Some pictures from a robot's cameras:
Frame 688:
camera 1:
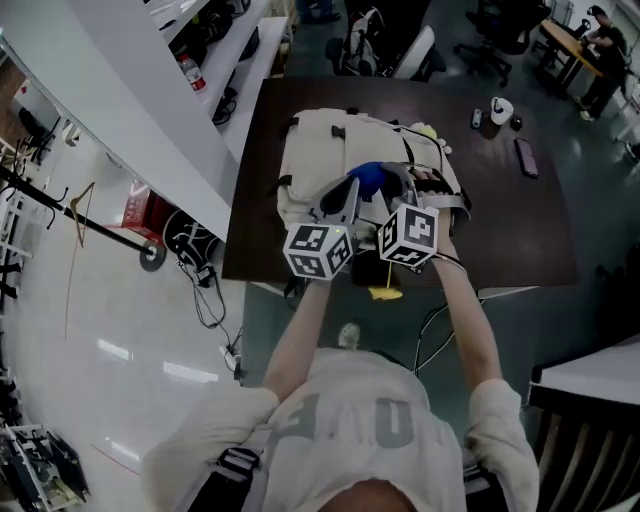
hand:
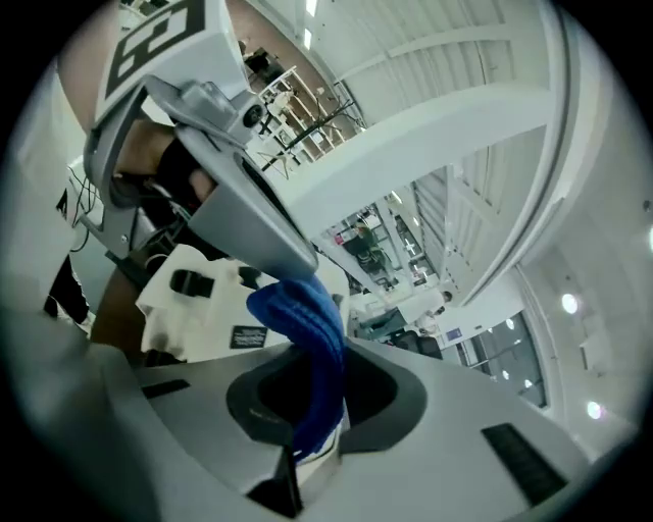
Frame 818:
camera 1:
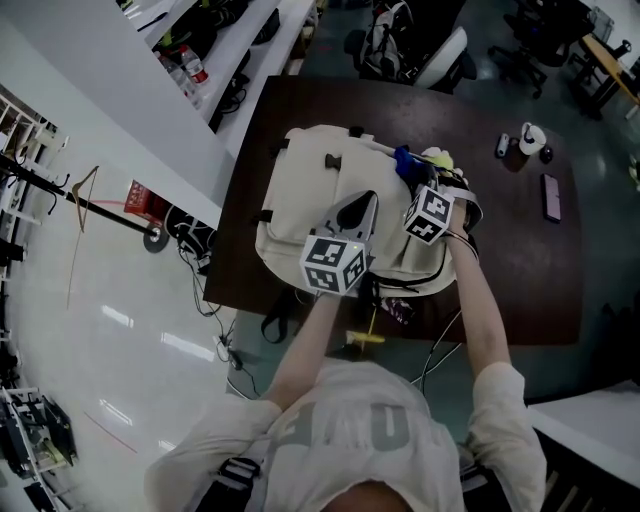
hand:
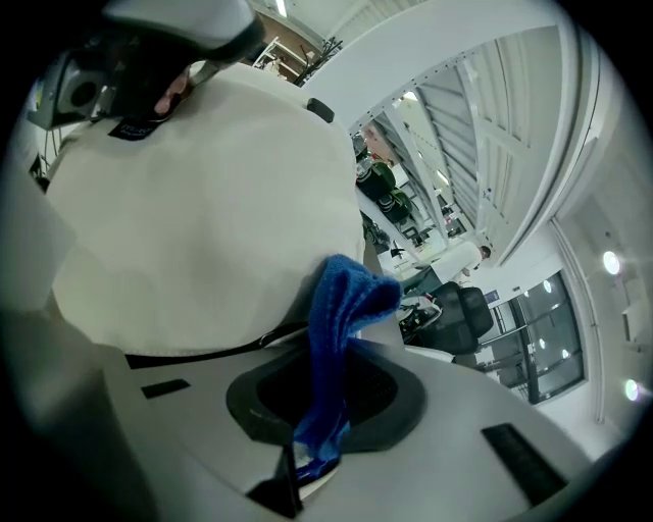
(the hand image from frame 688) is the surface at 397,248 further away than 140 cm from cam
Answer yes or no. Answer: No
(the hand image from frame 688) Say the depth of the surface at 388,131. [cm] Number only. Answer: 46.0
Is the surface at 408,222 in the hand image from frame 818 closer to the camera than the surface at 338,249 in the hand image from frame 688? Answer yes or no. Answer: No
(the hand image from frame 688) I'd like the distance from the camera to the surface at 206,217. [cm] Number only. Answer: 5.9
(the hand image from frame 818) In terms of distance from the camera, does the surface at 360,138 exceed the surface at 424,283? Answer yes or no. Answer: No
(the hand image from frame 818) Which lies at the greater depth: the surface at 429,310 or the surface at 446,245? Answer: surface at 446,245
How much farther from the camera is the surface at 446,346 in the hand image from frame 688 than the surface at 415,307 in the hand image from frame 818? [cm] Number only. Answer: 277.4
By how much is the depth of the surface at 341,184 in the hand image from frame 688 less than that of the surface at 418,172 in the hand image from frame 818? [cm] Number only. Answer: 20.7
